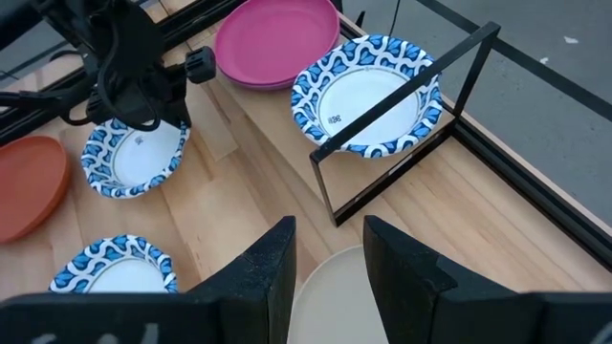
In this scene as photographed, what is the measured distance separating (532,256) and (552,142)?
4.001ft

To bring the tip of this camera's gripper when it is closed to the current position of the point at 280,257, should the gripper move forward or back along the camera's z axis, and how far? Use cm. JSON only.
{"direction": "back", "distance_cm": 3.6}

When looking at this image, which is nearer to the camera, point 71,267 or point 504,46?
point 71,267

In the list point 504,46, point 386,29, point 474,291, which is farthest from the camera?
point 386,29

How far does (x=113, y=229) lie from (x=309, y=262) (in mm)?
302

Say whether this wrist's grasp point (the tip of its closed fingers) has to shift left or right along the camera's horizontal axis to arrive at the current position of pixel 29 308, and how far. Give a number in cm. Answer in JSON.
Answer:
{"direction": "left", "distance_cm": 4.1}

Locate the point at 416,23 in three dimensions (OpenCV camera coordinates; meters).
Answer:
(0.622, -0.841, 1.717)

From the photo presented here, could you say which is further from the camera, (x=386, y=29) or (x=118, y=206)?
(x=386, y=29)

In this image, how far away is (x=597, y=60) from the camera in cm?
138.8

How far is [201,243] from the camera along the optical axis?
1.389ft

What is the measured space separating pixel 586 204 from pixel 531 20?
3.283 feet

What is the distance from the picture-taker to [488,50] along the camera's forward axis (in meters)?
0.288

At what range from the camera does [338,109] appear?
424mm

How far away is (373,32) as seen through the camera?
1.737 metres

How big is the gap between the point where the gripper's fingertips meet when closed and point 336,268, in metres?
0.261

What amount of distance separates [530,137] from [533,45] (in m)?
0.541

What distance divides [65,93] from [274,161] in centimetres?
45.6

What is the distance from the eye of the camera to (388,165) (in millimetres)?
373

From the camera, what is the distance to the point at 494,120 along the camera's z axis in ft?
4.447

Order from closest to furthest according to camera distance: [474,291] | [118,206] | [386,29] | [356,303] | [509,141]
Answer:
[474,291] < [356,303] < [118,206] < [509,141] < [386,29]

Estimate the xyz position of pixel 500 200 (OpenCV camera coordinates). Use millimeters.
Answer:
(239, 31, 376)

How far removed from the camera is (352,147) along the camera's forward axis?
0.344 meters

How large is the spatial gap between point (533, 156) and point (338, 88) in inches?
47.37

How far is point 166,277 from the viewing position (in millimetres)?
365

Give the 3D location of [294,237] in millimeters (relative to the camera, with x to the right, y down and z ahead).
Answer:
(-3, 18, 91)

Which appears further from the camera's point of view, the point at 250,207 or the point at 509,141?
the point at 509,141

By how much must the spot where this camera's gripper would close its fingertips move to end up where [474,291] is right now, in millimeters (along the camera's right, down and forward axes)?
(22, 4, -51)
